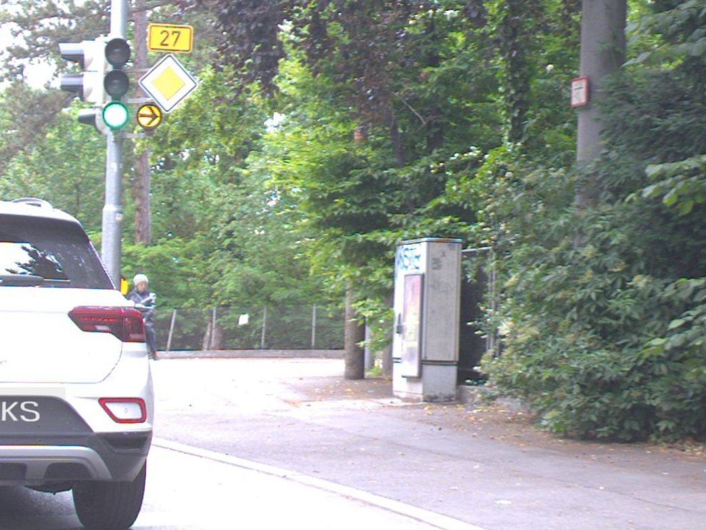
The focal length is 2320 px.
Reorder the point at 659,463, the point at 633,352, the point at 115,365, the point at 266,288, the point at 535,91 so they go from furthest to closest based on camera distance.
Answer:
the point at 266,288 > the point at 535,91 > the point at 633,352 > the point at 659,463 > the point at 115,365

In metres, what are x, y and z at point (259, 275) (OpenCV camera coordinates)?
(-2.20, 0.26, 54.78)

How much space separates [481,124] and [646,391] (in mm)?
6766

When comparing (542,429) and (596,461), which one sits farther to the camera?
(542,429)

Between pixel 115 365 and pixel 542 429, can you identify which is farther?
pixel 542 429

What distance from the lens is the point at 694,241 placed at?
582 inches

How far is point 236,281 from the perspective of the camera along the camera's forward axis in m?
59.5

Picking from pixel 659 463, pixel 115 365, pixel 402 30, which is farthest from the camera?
pixel 402 30

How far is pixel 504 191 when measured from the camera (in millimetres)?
18637

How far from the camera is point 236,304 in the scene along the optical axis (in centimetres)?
5899

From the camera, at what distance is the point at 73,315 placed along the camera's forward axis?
9733mm

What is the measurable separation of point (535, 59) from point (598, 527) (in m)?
8.22

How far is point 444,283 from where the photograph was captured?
19.6 m

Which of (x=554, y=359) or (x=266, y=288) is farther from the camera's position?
(x=266, y=288)

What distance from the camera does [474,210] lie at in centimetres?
2115

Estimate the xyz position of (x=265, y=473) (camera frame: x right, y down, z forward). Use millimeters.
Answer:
(-531, 1260, 14117)

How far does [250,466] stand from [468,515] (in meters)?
2.79

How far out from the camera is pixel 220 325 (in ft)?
202

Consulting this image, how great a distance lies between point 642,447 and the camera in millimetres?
15436

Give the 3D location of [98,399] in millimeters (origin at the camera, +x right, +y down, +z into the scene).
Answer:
(-1066, 555, 9727)

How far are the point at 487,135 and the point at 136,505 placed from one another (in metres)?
11.8

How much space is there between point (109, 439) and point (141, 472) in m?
0.19

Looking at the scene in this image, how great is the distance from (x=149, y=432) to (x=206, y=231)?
55.5 metres
